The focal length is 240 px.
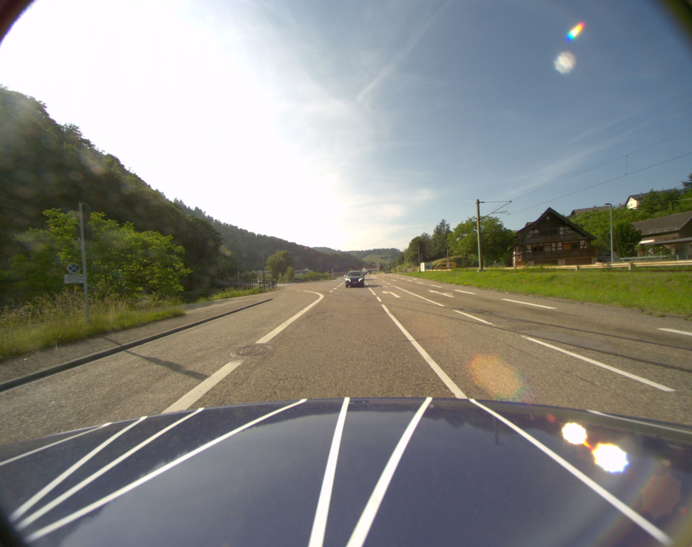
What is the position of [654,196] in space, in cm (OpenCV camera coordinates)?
(8256, -2136, 6537)

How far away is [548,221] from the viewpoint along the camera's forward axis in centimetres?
3915

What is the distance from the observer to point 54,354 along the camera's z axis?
17.1 feet

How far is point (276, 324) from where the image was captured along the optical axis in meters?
8.17

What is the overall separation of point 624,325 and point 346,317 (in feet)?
26.0

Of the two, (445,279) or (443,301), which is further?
(445,279)

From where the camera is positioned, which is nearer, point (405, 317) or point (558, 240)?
point (405, 317)

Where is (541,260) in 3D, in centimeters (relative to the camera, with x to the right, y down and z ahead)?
(2967, -241, 3717)

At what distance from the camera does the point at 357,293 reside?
1674 cm

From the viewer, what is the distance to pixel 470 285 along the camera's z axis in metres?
19.8

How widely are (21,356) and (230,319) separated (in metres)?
4.62

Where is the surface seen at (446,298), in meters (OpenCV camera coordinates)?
(5.51, 1.23, 13.46)

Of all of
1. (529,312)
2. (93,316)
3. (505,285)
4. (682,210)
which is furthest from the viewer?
(682,210)

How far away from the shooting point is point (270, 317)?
951cm

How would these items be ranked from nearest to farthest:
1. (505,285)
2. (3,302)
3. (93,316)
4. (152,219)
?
(93,316)
(505,285)
(3,302)
(152,219)

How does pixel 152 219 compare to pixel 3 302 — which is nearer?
pixel 3 302

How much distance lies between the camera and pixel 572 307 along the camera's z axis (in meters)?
9.44

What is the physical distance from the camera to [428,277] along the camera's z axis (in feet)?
108

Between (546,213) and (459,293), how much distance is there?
3461 cm

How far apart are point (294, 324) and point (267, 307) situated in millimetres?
5017

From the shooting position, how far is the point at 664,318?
692cm

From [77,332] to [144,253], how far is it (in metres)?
12.7

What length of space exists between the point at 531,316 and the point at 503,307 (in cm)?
189
